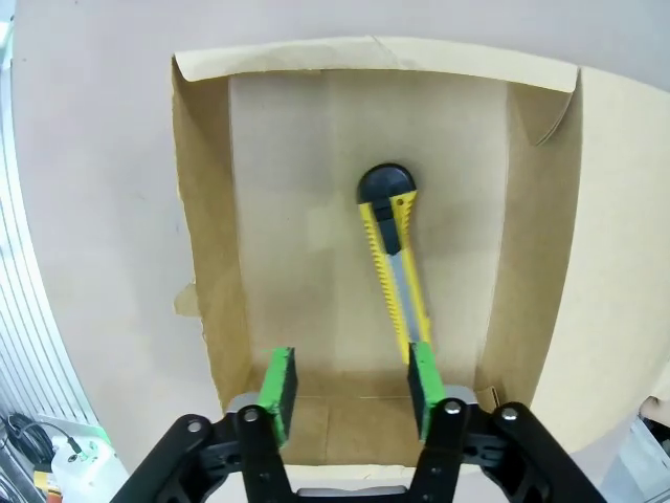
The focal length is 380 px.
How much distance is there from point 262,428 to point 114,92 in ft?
0.839

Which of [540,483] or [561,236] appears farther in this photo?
[561,236]

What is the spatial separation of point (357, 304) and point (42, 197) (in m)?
0.280

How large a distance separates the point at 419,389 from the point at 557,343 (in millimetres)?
112

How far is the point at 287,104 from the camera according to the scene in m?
0.226

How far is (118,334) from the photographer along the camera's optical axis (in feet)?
0.936

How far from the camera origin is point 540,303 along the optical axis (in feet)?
0.626

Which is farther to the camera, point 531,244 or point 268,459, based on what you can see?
point 531,244

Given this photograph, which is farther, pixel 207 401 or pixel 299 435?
pixel 207 401

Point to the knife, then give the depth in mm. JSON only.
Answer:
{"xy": [393, 267], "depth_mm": 231}

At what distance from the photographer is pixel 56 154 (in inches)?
9.40

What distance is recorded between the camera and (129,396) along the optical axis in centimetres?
30.7

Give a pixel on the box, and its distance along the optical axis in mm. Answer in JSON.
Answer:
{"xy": [200, 241], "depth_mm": 189}

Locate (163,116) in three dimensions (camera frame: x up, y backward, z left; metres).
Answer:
(0.098, -0.230, 0.120)

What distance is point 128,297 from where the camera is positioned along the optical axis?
274 mm

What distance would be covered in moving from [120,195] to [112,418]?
0.238 m

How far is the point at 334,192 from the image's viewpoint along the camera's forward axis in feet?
0.796

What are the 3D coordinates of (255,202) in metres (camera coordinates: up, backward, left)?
(0.037, -0.247, 0.054)

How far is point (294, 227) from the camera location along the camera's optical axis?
25.1 cm
